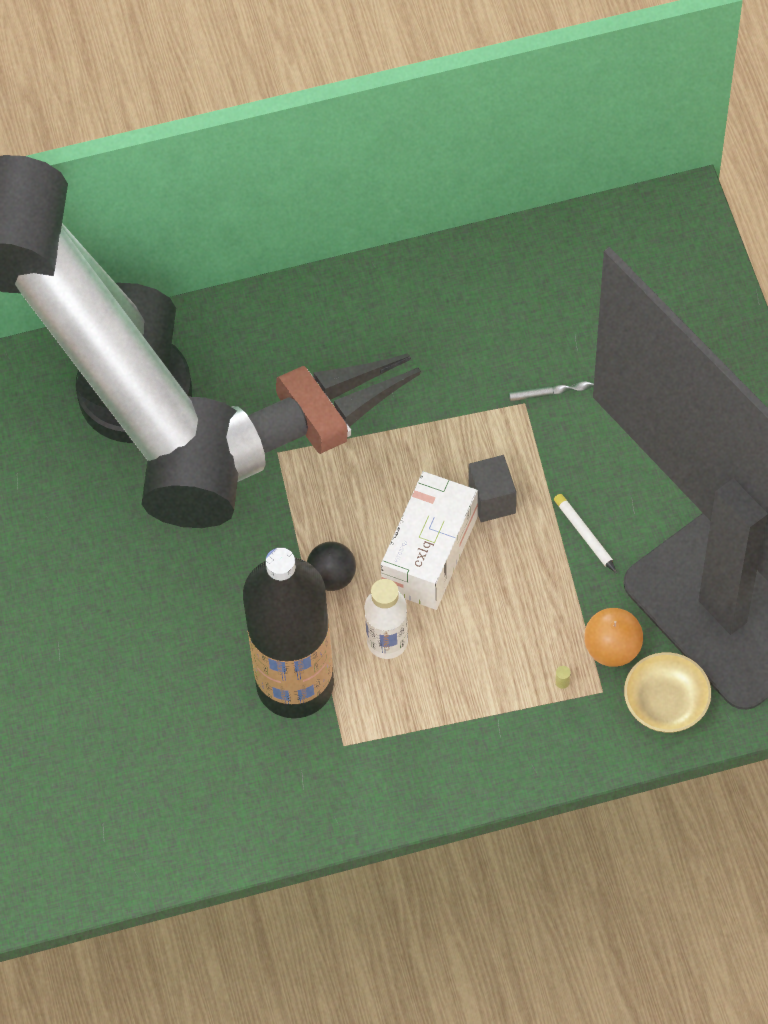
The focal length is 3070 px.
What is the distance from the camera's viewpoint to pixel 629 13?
11.395 ft

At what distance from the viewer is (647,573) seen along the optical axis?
350.6cm

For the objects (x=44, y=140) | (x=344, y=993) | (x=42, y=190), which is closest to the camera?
(x=42, y=190)

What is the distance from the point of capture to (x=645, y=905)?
411.4 cm

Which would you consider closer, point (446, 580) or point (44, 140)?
point (446, 580)

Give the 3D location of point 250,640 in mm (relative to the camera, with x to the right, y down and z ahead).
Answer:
(-144, 139, 3323)

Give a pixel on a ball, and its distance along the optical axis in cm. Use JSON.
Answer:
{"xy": [333, 564], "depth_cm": 347.0}

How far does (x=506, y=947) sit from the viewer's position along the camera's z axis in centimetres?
409.1

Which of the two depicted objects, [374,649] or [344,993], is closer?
[374,649]

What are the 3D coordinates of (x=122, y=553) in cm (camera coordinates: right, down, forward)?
(-30.2, 4.8, 354.5)

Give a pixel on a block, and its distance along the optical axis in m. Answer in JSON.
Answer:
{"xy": [493, 488], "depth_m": 3.508}

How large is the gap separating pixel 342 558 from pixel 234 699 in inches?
7.88

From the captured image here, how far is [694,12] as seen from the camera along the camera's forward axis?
3473mm

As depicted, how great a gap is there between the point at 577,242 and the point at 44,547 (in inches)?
29.39

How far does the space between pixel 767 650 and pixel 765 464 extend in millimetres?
359

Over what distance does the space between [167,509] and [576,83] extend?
2.248 feet

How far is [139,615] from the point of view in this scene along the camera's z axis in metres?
3.508

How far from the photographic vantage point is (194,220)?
140.59 inches

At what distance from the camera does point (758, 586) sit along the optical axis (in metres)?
3.495
